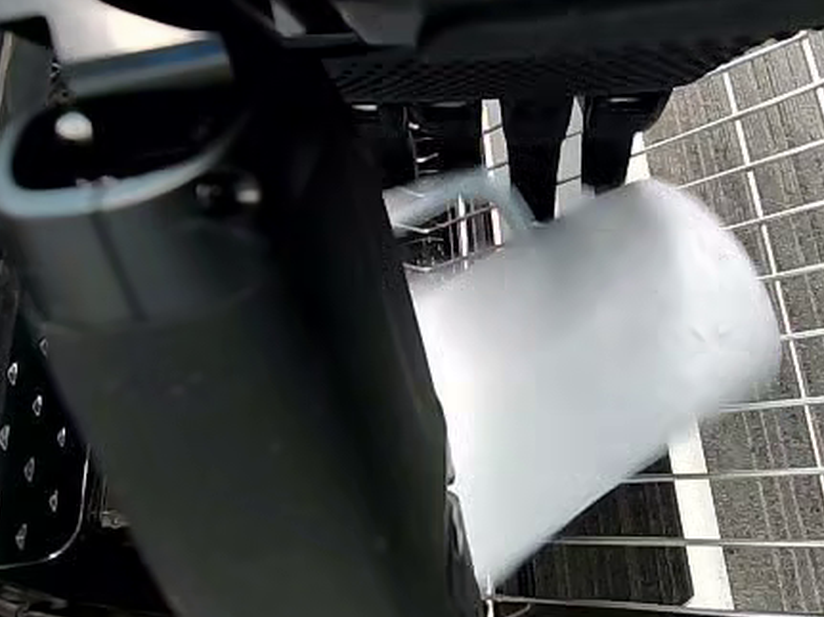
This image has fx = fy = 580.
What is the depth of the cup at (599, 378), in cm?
14.6
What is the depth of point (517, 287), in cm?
14.4
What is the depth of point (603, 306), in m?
0.14
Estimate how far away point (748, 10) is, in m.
0.06
